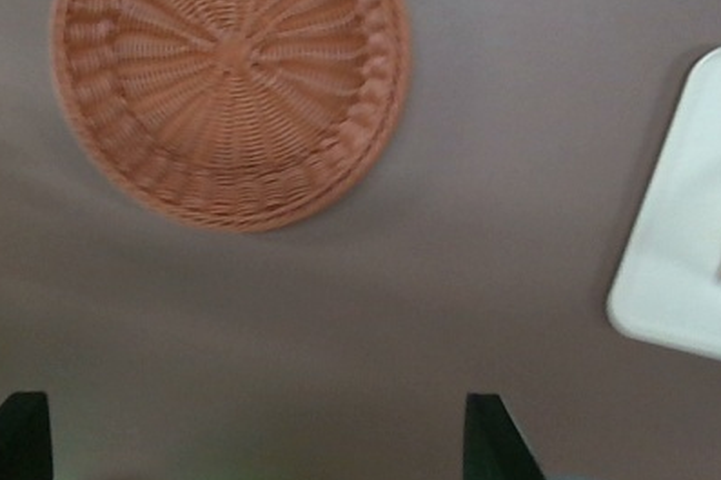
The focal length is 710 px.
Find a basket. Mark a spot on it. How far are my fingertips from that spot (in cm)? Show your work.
Where the fingertips would meet: at (263, 404), depth ≈ 16.3 cm
Basket: at (231, 51), depth ≈ 61.1 cm
Forward = object depth - fingertip depth = 61.1 - 16.3 = 44.8 cm
Right of the fingertips ≈ -6.1 cm
Down from the fingertips ≈ -16.2 cm
Total distance = √(forward² + right² + down²) = √(44.8² + (-6.1)² + (-16.2)²) = 48.0 cm
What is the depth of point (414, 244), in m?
0.64
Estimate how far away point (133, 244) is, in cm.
66.8
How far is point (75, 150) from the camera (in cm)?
65.3
